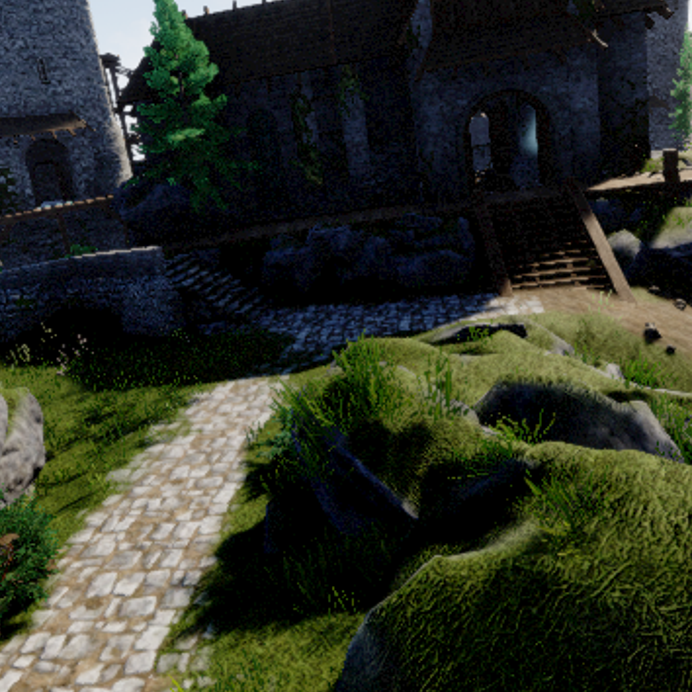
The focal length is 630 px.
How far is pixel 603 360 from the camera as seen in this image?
45.2ft

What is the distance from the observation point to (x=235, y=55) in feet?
82.4

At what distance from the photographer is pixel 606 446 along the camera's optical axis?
8.66 meters

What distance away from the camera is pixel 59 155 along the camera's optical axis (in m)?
38.4

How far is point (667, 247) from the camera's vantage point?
18.8 metres

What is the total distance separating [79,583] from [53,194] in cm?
4474

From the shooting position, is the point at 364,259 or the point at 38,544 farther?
the point at 364,259

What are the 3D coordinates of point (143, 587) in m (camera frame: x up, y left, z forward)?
(-2.70, 2.32, 7.25)

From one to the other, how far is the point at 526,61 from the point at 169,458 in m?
18.1

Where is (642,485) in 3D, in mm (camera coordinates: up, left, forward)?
(-1139, -2470, 5680)

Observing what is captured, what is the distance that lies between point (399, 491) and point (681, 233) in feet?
52.3

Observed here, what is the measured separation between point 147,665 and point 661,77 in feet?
201

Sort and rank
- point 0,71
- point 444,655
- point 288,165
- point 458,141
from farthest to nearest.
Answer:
point 0,71 > point 288,165 > point 458,141 > point 444,655

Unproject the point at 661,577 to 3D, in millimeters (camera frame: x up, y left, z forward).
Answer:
(-1613, -2222, 4883)

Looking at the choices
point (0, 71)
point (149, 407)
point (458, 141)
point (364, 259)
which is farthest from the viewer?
point (0, 71)

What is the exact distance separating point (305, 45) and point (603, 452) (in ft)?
75.7

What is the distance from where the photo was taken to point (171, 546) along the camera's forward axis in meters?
8.01

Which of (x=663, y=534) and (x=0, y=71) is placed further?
(x=0, y=71)

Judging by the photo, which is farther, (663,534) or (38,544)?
(38,544)

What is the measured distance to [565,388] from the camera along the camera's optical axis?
29.7 ft

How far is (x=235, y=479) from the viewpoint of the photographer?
9.58m

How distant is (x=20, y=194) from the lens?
36.6m

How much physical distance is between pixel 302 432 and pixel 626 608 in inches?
162
